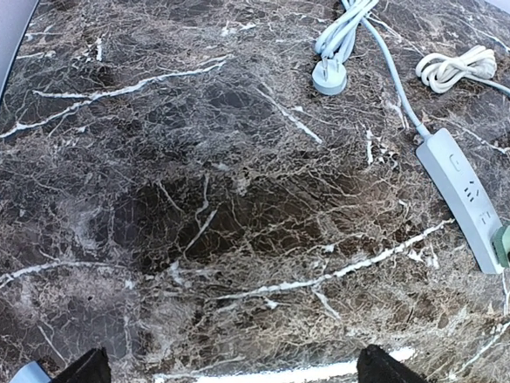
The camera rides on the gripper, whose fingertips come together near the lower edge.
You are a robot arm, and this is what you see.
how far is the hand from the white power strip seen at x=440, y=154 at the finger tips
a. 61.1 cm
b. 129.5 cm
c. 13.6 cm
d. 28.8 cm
d
